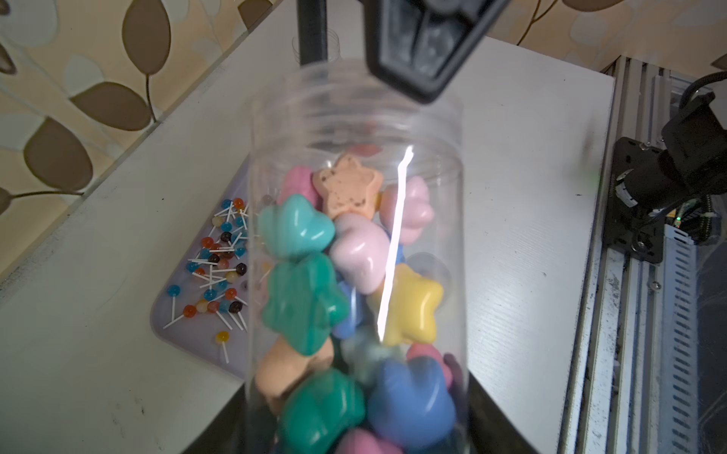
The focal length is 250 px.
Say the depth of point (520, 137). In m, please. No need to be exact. 0.43
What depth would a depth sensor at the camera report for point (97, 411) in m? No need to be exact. 0.29
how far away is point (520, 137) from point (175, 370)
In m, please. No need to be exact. 0.60
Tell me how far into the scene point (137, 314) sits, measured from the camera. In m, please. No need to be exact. 0.33
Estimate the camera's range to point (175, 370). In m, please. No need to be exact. 0.30
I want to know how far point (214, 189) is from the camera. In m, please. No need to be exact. 0.40
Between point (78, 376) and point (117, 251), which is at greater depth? point (117, 251)
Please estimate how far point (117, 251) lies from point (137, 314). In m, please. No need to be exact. 0.10
